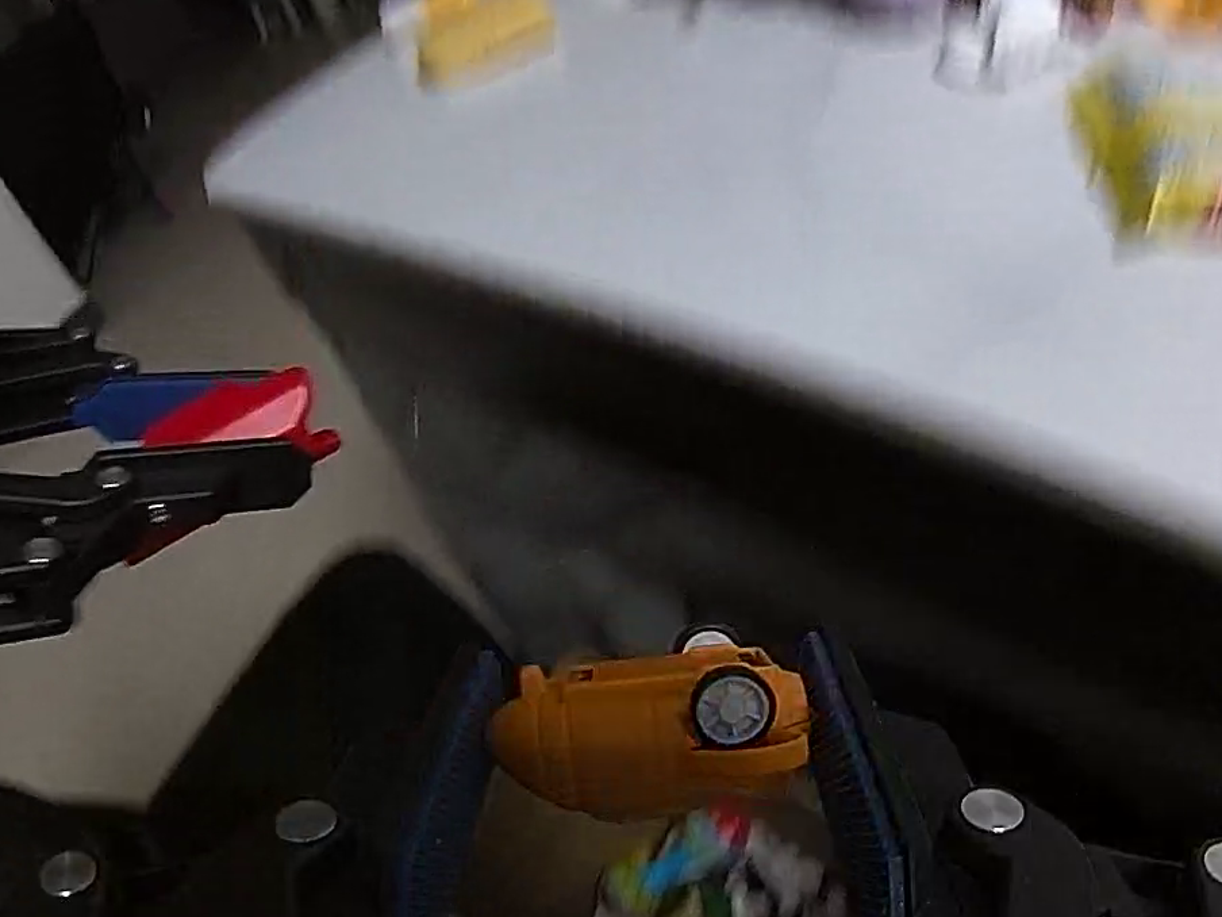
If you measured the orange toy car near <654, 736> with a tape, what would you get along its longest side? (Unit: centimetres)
4.3
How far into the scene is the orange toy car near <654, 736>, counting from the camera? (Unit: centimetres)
10.6
